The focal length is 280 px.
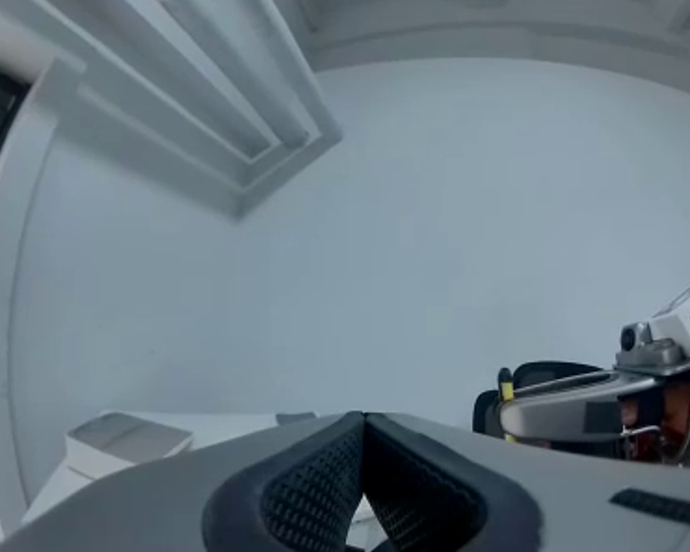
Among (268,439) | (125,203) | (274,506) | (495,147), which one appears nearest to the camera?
(274,506)

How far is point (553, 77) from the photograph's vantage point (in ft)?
3.224

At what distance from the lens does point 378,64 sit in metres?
1.305

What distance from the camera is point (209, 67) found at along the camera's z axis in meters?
0.878

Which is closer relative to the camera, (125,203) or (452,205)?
(125,203)

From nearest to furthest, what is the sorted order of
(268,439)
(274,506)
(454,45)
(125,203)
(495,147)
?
(274,506) → (268,439) → (125,203) → (495,147) → (454,45)

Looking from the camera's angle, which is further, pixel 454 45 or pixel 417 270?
pixel 454 45

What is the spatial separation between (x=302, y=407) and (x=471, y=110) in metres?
1.509

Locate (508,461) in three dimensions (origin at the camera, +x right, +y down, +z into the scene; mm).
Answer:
(42, 49, 59)

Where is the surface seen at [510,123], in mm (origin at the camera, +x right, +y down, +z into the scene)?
(715, -671, 1020)

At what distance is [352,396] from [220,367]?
2.217ft

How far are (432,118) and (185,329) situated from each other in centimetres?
144.6

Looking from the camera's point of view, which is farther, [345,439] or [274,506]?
[345,439]

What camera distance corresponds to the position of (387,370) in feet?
3.374

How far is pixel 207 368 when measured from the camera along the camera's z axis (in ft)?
4.036

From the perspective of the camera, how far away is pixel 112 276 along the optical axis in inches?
31.84

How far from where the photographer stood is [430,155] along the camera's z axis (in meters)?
1.119

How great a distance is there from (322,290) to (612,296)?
1.148m

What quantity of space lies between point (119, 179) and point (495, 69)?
1681 millimetres

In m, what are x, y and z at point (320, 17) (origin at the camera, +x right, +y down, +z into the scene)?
(-0.198, -1.867, 1.600)

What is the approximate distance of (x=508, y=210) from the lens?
3.197ft

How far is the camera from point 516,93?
1032mm

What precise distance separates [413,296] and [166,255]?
0.987 meters
